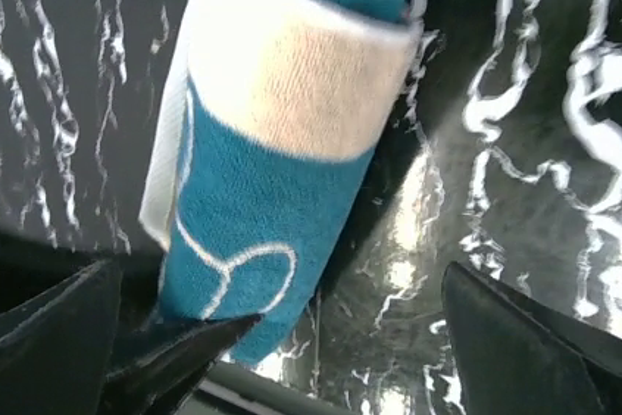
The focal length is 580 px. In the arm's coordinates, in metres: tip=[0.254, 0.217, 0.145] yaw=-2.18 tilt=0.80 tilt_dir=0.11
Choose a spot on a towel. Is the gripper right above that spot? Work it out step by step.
Towel: pixel (291, 55)
Spot straight below the gripper: (452, 170)
Offset right in the image ≈ -0.030 m
Offset up in the image ≈ 0.052 m
Image right, in the arm's axes = (cos(yaw), sin(yaw)) = (cos(-2.18), sin(-2.18)) = (-0.572, -0.820)
Image up, in the arm's axes = (-sin(yaw), cos(yaw)) = (0.820, -0.572)
Move = offset right · image right + offset up · image up = -0.030 · (-0.572, -0.820) + 0.052 · (0.820, -0.572) = (0.060, -0.005) m
New position = tip + move = (0.254, 0.217) + (0.060, -0.005) = (0.314, 0.212) m
Length of the move = √(0.060² + (-0.005)²) = 0.060 m
Lined up (within 0.02 m)? 0.060 ≥ 0.02, so no
